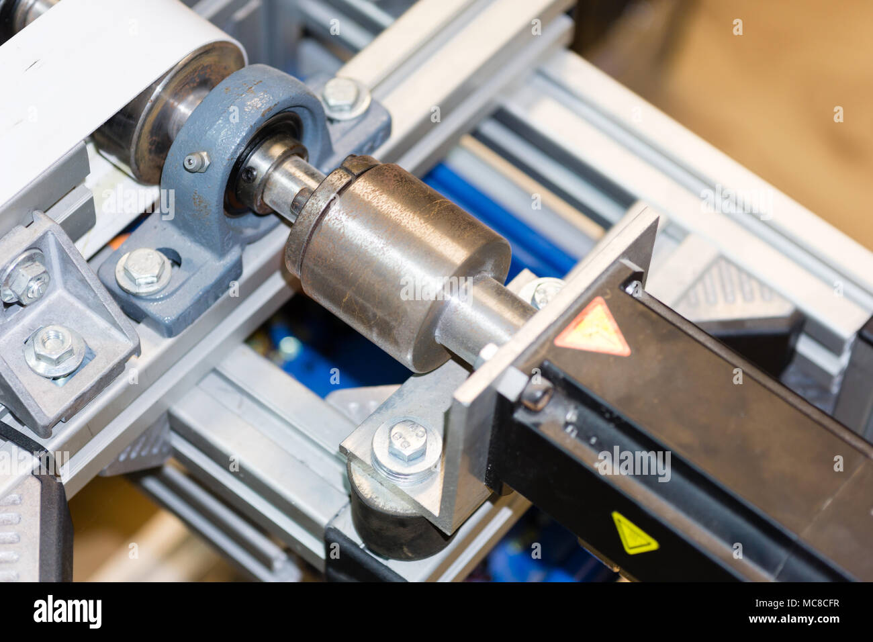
Operator: the metal shaft near (400, 263), width
Robot: approx. 5.5 centimetres
Operator: At what distance from the camera does the metal shaft near (400, 263) appear?
Robot: approx. 62.3 centimetres
Operator: Is the hex bolt near (54, 351) more than 5 centimetres in width? (yes/no)
Robot: no
